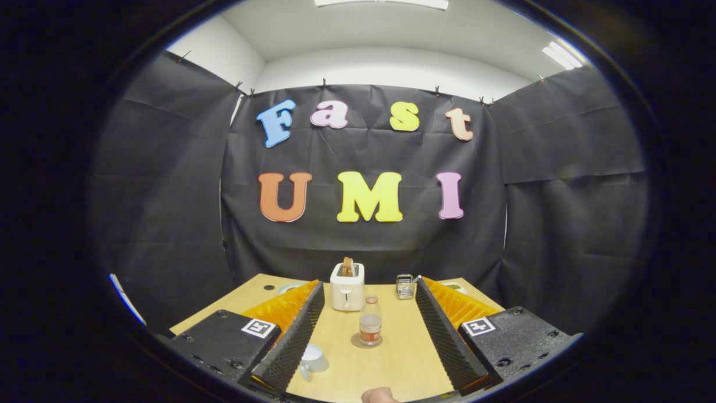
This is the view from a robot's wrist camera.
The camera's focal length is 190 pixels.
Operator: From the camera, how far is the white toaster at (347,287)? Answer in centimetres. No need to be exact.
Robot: 60cm.
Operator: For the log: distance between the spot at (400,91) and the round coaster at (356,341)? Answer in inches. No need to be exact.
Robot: 60in.
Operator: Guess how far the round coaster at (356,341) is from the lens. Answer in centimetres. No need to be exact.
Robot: 41cm.
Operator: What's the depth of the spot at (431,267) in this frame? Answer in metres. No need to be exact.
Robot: 0.96m.
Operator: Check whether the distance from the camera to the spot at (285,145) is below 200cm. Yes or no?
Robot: Yes.
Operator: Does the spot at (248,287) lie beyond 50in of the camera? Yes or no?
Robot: No.
